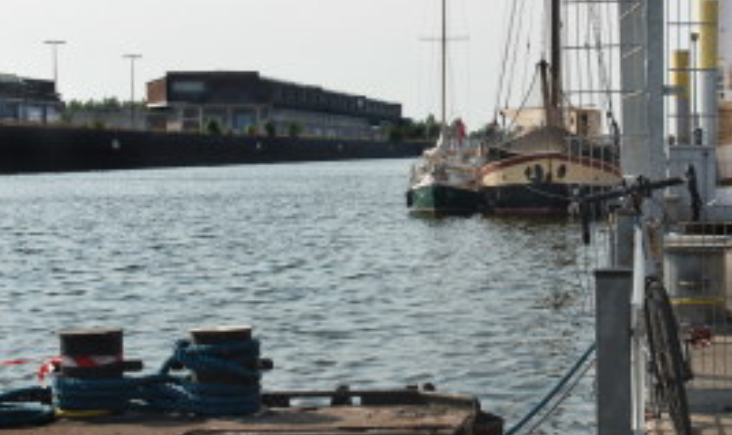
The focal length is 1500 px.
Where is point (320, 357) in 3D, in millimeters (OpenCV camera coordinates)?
(-693, 2133, 23155)

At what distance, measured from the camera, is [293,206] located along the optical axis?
7768 centimetres

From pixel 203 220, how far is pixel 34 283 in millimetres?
27974

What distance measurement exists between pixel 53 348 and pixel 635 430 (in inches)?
820

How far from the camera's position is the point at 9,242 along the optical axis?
50283 mm

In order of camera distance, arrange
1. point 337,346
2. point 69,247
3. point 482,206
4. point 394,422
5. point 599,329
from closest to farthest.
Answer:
point 599,329
point 394,422
point 337,346
point 69,247
point 482,206

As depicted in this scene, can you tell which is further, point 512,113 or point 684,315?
point 512,113

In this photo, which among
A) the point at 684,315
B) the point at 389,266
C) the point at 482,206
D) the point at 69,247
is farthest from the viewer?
the point at 482,206

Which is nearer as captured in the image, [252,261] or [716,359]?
[716,359]

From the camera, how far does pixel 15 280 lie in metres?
37.5

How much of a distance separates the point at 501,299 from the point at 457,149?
155 ft

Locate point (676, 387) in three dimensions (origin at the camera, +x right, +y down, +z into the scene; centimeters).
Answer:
(154, 84, 750)

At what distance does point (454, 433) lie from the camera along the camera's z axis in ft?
32.6

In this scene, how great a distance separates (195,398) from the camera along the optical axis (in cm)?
1118

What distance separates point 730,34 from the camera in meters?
9.02

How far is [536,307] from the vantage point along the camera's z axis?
28809 mm

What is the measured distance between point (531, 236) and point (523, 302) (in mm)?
23049

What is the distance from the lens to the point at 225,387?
36.3 feet

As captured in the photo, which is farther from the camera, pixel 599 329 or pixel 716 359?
pixel 716 359

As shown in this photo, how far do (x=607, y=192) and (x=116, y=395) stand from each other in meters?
4.93

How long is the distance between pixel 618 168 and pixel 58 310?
75.2 ft

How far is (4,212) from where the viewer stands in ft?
230

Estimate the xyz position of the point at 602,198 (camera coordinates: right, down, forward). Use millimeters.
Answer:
(1250, -102, 7947)
